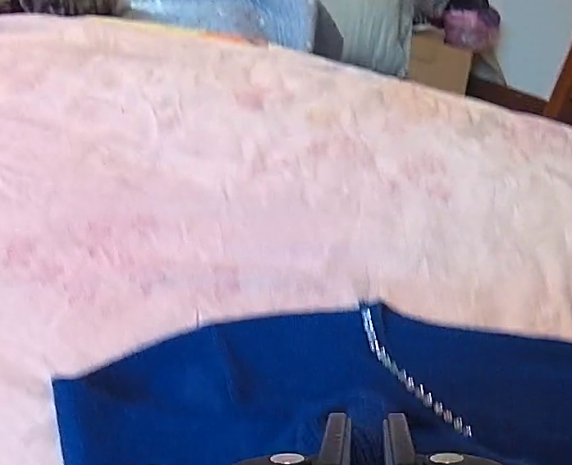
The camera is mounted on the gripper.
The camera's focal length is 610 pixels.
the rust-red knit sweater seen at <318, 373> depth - Not in view
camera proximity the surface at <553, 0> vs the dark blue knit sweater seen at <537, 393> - The dark blue knit sweater seen at <537, 393>
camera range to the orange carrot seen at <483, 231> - Not in the image
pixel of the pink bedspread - <126, 195>
